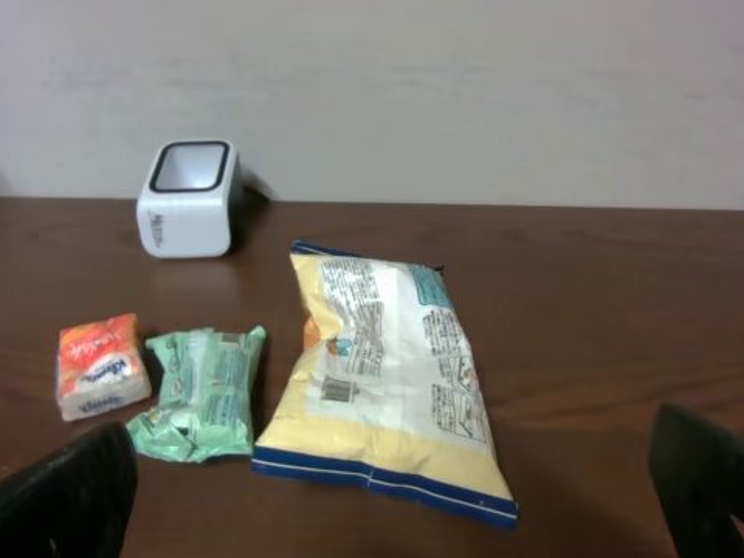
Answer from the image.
> If the green pack seen at column 194, row 428 slid straight away from the gripper, which way would it move across this image, left or right?
(A) left (B) right
(A)
> Would rotating the camera to the left push the green pack seen at column 194, row 428 further from the centre of view?
(A) yes (B) no
(B)
> Looking through the wrist camera, on which side of the gripper would you find the orange tissue pack seen at column 101, row 377: right or left?
(A) right (B) left
(B)
> Suppose someone pokes the orange tissue pack seen at column 101, row 377 so it slides left in the picture; does it go toward the centre or away from the centre of the frame?
(A) toward the centre (B) away from the centre
(B)
